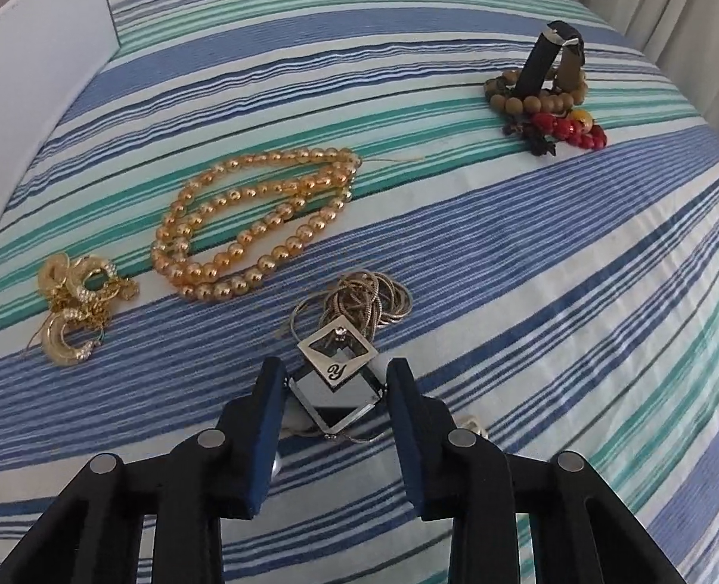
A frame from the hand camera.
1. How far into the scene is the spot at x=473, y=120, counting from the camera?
It's about 19.7 centimetres away.
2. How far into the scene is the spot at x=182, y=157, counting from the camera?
It's about 16.0 centimetres away.
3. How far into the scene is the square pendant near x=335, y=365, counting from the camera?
It's about 11.9 centimetres away.
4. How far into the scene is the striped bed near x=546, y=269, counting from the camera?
It's about 16.2 centimetres away.
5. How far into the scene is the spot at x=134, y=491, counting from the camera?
It's about 6.2 centimetres away.
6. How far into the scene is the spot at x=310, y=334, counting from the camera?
It's about 13.5 centimetres away.
